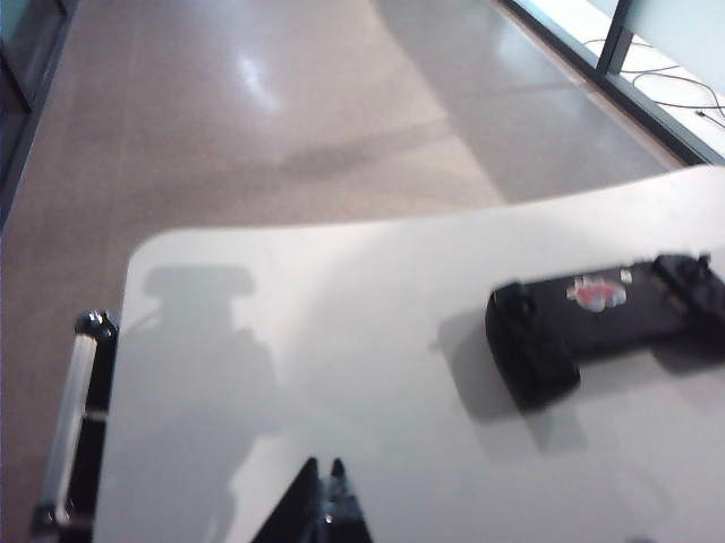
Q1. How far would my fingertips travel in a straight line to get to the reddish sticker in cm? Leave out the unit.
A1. 41.5

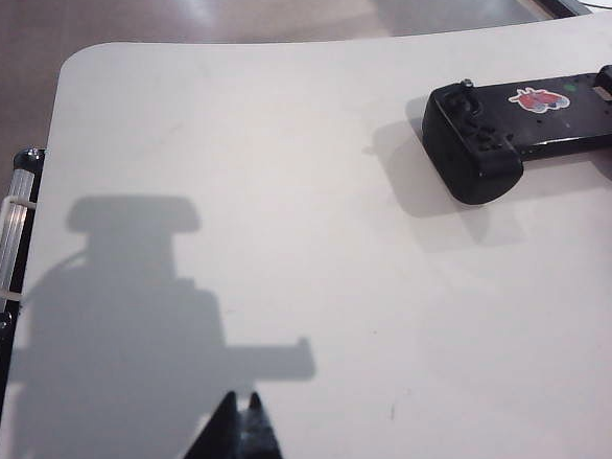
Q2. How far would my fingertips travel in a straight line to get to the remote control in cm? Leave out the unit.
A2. 32.6

